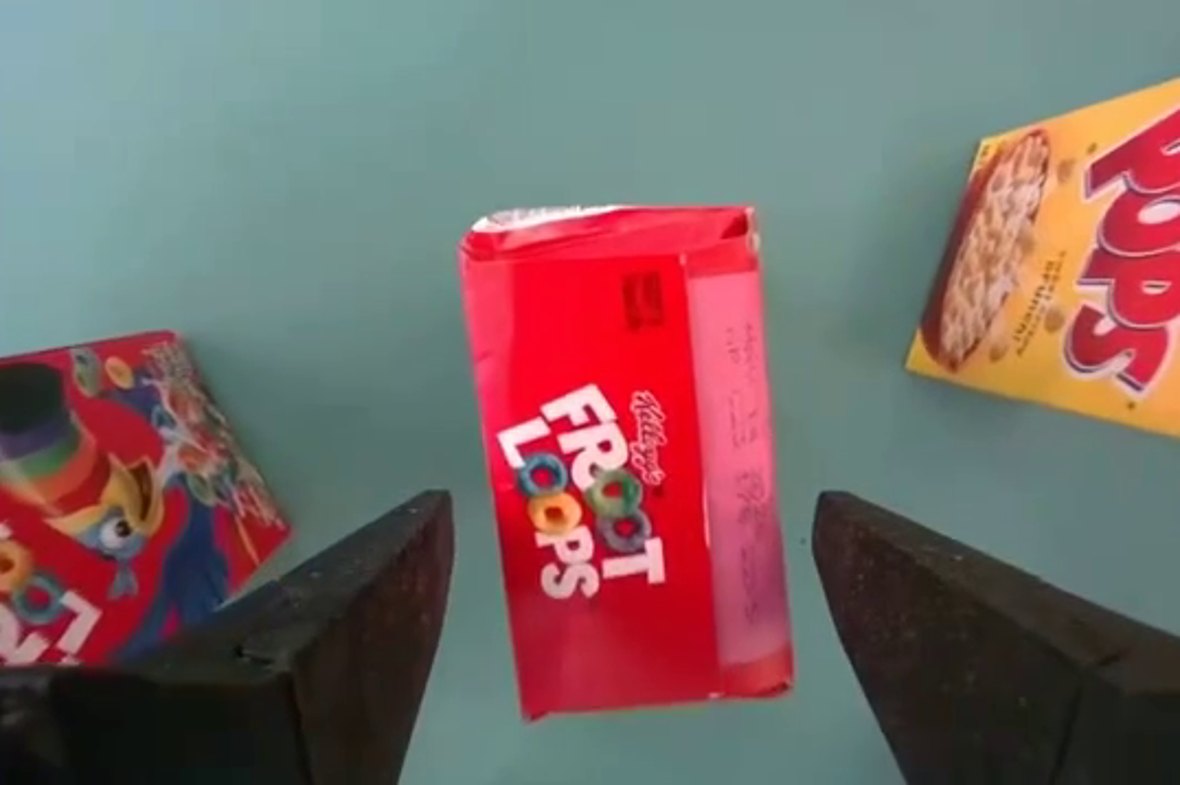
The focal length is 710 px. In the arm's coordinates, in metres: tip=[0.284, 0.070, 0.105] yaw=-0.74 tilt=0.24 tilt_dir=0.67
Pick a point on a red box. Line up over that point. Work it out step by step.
Red box: pixel (71, 514)
Spot straight below the gripper: (637, 520)
Gap right in the image ≈ -0.114 m
Gap up in the image ≈ -0.009 m
Image right, in the arm's axes = (cos(yaw), sin(yaw)) = (cos(-0.74), sin(-0.74)) = (0.738, -0.674)
Image up, in the arm's axes = (-sin(yaw), cos(yaw)) = (0.674, 0.738)
Move = gap right * image right + gap up * image up = -0.114 * (0.738, -0.674) + (-0.009) * (0.674, 0.738) = (-0.090, 0.070) m
Goal = tip + move = (0.284, 0.070) + (-0.090, 0.070) = (0.194, 0.140) m
Length of the move = sqrt((-0.090)^2 + 0.070^2) = 0.114 m
Lined up before moving (within 0.02 m)? 0.114 >= 0.02, so no
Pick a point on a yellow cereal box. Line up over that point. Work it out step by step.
Yellow cereal box: pixel (1095, 316)
Spot straight below the gripper: (637, 520)
Gap right in the image ≈ 0.103 m
Gap up in the image ≈ 0.031 m
Image right, in the arm's axes = (cos(yaw), sin(yaw)) = (cos(-0.74), sin(-0.74)) = (0.738, -0.674)
Image up, in the arm's axes = (-sin(yaw), cos(yaw)) = (0.674, 0.738)
Move = gap right * image right + gap up * image up = 0.103 * (0.738, -0.674) + 0.031 * (0.674, 0.738) = (0.097, -0.047) m
Goal = tip + move = (0.284, 0.070) + (0.097, -0.047) = (0.381, 0.023) m
Length of the move = sqrt(0.097^2 + (-0.047)^2) = 0.108 m
Lined up before moving (within 0.02 m)? 0.108 >= 0.02, so no
